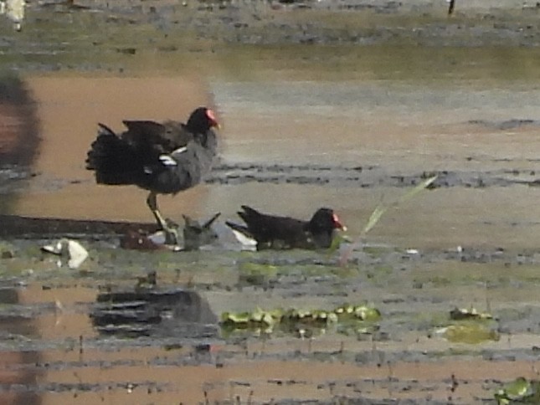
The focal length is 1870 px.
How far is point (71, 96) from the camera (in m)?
3.801
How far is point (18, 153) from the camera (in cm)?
376.8
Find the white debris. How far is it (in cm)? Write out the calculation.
Location: (68, 252)
Edge pixels: (42, 247), (85, 258)
Apparent size = √((85 − 42)² + (258 − 247)²) = 44 px
Real size ≈ 8.6 cm
Depth = focal length × real size ÷ apparent size = 1870 × 8.6 ÷ 44 = 365.5 cm
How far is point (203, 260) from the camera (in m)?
3.606
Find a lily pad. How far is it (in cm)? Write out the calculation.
Location: (469, 333)
Edge pixels: (439, 332), (498, 335)
Apparent size = √((498 − 439)² + (335 − 332)²) = 59 px
Real size ≈ 10.8 cm
Depth = focal length × real size ÷ apparent size = 1870 × 10.8 ÷ 59 = 342.3 cm
